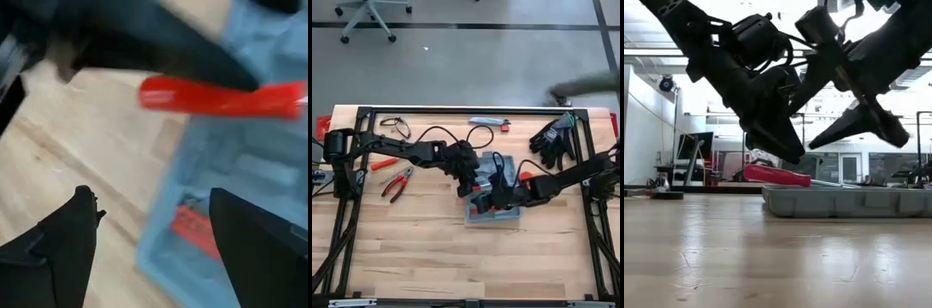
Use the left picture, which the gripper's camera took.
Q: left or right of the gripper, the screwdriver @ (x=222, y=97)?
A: Right.
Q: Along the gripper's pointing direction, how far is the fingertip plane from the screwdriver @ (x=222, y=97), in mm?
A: About 44 millimetres.
